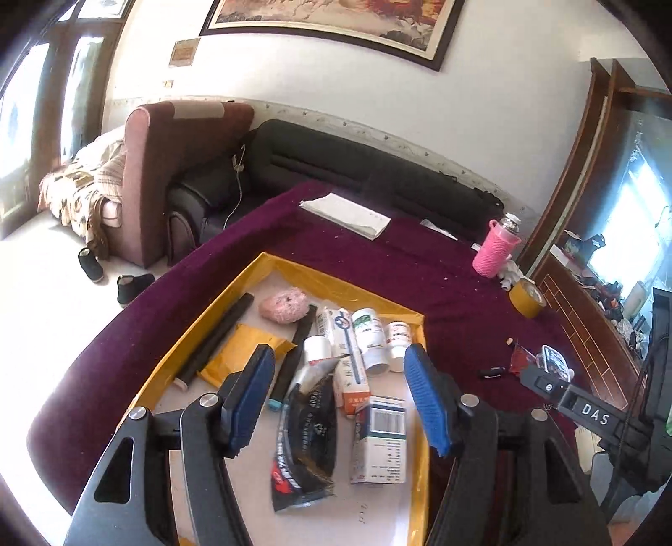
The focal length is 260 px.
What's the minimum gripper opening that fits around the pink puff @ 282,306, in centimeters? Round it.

4 cm

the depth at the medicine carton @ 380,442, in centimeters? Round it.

17 cm

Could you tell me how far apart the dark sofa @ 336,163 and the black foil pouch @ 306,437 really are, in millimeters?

1508 mm

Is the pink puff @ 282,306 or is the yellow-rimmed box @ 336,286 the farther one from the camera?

the yellow-rimmed box

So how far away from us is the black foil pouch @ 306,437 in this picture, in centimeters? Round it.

16 cm

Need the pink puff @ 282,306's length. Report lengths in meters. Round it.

0.06 m

